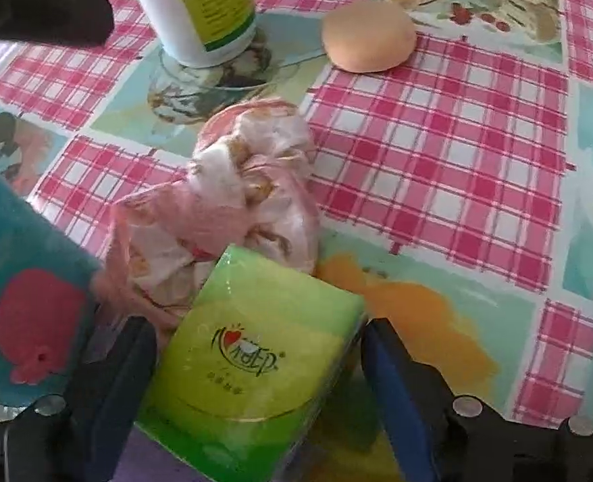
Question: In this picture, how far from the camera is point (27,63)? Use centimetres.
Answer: about 24.5 cm

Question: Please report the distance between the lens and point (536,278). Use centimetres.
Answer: about 13.7 cm

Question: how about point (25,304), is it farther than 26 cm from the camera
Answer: no

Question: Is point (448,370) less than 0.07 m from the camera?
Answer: no

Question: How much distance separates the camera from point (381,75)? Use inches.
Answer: about 7.5 in

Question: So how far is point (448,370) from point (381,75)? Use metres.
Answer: about 0.140 m

